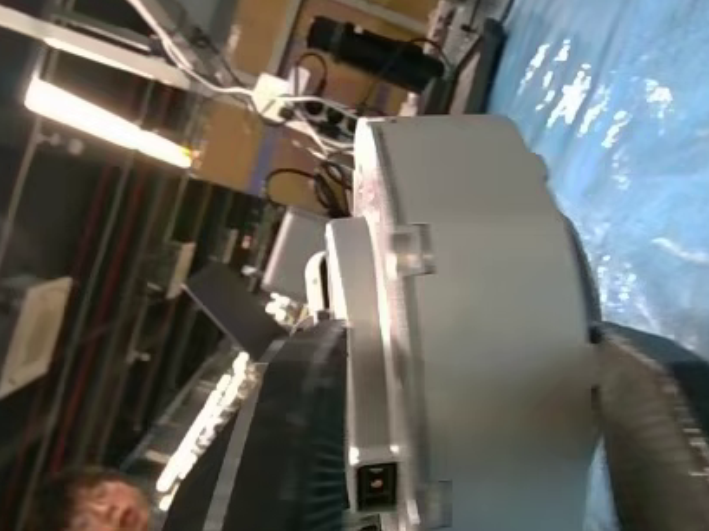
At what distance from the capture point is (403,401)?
3.82 inches

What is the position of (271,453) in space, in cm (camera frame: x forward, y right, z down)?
(7.1, -0.9, 2.0)

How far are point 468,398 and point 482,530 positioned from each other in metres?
0.022

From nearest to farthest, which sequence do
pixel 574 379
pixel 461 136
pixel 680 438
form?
pixel 680 438 < pixel 574 379 < pixel 461 136

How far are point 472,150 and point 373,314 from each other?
0.032 metres

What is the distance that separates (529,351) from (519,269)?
0.038ft

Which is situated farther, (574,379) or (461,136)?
(461,136)

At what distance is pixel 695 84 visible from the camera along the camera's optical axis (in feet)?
0.897

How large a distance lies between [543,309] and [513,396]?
0.042 ft

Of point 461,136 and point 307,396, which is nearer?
point 307,396

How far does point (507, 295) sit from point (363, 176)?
1.87 inches

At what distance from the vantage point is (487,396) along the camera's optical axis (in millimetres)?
95

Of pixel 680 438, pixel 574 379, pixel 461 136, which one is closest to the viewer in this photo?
pixel 680 438

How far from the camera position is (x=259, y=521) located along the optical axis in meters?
0.065

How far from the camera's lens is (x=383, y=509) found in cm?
11.1

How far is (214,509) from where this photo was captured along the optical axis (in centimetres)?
6.6

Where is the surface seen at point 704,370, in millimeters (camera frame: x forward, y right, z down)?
(78, 41, 12)

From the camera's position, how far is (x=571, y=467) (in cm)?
9.7

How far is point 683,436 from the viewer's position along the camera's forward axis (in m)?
0.069

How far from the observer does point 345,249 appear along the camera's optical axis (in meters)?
0.119

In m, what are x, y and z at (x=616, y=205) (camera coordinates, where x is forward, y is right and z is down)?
(0.312, 0.122, -0.027)

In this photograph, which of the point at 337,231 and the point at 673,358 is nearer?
the point at 673,358

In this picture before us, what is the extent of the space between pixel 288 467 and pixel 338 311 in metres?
0.050
